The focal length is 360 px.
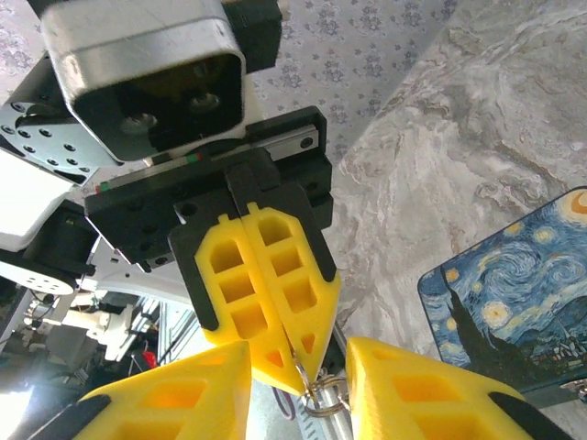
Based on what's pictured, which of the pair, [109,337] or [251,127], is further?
[109,337]

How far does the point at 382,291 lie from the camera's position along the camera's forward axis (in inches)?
19.76

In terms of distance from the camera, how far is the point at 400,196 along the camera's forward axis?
1.809 feet

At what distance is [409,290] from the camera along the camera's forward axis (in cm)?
46.7

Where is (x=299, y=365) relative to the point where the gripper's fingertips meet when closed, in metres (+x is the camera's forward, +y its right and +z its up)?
(0.023, 0.000, -0.012)

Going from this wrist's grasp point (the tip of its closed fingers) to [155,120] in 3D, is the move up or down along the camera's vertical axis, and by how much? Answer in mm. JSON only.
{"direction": "up", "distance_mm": 64}

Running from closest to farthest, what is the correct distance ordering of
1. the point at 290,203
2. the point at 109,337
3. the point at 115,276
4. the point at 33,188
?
the point at 290,203 → the point at 33,188 → the point at 115,276 → the point at 109,337

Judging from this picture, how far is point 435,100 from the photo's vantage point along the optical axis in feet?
1.906

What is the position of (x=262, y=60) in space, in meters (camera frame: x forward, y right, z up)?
(0.102, -0.009, 0.046)

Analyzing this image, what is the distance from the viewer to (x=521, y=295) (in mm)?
289

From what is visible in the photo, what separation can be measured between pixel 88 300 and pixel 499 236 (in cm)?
134.7

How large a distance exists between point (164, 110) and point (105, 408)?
2.87 inches

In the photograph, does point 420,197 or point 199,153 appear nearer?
point 199,153

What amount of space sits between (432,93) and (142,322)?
3.907 ft

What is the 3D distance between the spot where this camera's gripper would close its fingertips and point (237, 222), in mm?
55

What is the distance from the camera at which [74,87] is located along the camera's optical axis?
0.080 metres

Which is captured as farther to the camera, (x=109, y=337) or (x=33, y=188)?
(x=109, y=337)

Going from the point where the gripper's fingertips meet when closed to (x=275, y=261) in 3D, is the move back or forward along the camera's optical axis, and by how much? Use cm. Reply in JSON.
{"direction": "forward", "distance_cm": 3.4}

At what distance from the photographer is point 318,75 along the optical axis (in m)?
0.700

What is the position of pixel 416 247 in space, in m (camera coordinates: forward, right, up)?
(0.486, 0.166, -0.036)

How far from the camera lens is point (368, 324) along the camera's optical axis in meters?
0.496

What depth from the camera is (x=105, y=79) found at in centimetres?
7.9

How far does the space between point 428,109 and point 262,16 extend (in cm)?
55.8

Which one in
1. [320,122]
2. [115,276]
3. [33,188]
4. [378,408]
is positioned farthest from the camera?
[115,276]

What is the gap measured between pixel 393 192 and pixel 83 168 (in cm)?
45.0

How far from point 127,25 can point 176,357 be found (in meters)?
1.006

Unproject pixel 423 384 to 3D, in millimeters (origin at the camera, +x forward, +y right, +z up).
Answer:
(72, 26, -33)
